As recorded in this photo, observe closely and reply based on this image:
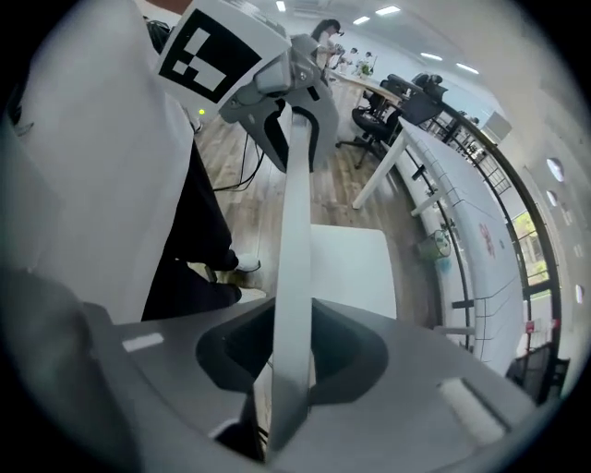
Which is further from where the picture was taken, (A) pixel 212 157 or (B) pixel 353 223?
(A) pixel 212 157

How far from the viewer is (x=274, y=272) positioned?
2.903ft

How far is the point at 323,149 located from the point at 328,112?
1.76 inches

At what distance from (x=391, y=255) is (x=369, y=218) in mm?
360

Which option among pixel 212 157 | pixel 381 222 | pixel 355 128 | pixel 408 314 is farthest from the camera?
pixel 355 128

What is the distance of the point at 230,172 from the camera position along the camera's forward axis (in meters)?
1.221

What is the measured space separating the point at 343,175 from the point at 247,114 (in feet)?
4.606

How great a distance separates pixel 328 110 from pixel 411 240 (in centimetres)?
144.3

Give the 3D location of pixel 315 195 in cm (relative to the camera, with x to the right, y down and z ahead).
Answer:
(17.4, -31.8, 117.5)

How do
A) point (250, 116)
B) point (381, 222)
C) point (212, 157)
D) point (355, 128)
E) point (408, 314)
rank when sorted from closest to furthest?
point (250, 116) → point (408, 314) → point (381, 222) → point (212, 157) → point (355, 128)

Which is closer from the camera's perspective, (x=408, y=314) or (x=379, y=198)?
(x=408, y=314)

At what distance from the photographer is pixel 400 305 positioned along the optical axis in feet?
2.767

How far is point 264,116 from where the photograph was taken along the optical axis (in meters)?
0.122

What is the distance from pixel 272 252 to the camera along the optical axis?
0.939 m

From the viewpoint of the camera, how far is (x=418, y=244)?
1020 millimetres

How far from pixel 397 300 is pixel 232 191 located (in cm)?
159.6

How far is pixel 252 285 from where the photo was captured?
0.829 m

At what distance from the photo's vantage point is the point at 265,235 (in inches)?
38.86

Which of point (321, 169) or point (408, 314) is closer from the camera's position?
point (408, 314)

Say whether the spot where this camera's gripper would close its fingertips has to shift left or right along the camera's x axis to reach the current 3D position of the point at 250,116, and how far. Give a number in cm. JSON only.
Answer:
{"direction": "left", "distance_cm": 4.1}

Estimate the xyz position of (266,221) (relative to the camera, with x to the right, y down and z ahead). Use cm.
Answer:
(-21.6, -8.2, 103.1)

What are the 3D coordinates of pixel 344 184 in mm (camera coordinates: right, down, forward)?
(480, -463, 1268)

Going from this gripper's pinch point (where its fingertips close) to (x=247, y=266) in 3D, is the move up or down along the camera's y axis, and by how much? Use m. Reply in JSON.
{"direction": "down", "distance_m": 0.156}

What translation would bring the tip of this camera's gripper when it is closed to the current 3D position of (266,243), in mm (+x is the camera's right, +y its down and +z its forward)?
(-194, 25, 854)

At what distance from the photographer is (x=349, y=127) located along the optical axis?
184.5 centimetres

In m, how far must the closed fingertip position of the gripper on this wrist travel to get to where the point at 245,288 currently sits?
0.822

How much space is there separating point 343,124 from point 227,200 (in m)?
2.162
